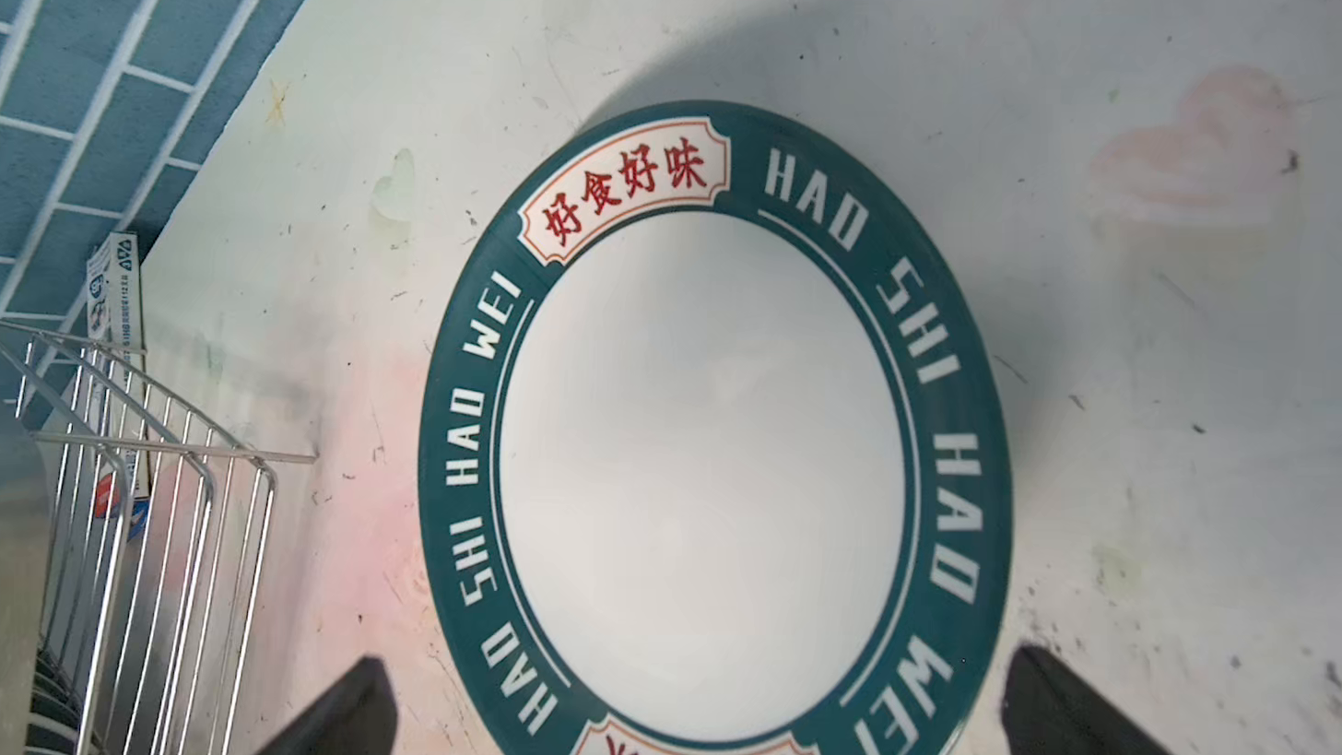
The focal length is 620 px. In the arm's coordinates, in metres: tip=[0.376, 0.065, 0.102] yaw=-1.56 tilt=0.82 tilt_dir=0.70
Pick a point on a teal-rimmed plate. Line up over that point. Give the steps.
Teal-rimmed plate: pixel (712, 479)
Going straight down, the gripper lands at: (845, 583)
Error right in the image ≈ -0.039 m
Error up in the image ≈ 0.021 m
Image right, in the arm's axes = (cos(yaw), sin(yaw)) = (cos(-1.56), sin(-1.56)) = (0.011, -1.000)
Image up, in the arm's axes = (-sin(yaw), cos(yaw)) = (1.000, 0.011)
Move = error right · image right + error up · image up = -0.039 · (0.011, -1.000) + 0.021 · (1.000, 0.011) = (0.021, 0.039) m
Target = tip + move = (0.376, 0.065) + (0.021, 0.039) = (0.397, 0.104) m
Distance to move = √(0.021² + 0.039²) = 0.044 m
Lined up before the move (within 0.02 m)? 0.044 ≥ 0.02, so no
